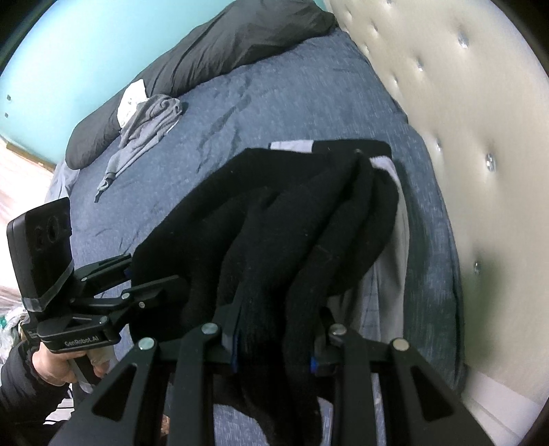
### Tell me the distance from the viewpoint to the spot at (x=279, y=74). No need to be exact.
53 cm

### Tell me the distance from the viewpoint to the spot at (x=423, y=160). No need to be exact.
28 cm

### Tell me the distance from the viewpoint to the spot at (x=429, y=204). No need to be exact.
26 cm

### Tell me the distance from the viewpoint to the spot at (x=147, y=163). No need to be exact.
65 cm

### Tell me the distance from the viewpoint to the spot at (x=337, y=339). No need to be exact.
7 cm

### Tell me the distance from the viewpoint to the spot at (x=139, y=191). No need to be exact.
61 cm

